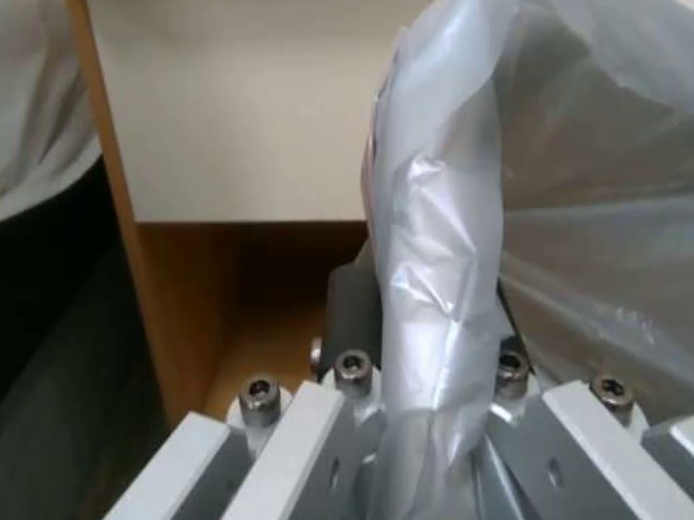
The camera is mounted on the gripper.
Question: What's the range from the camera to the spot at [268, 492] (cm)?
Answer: About 7.2 cm from the camera.

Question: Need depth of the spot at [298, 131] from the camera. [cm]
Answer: Its depth is about 32.8 cm.

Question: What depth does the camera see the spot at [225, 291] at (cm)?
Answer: It's roughly 58.3 cm from the lens.

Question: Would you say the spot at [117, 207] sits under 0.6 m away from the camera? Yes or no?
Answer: yes

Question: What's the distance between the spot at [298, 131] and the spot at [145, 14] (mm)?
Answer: Somewhere around 112 mm.

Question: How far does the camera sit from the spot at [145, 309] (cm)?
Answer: The depth is 40.3 cm.

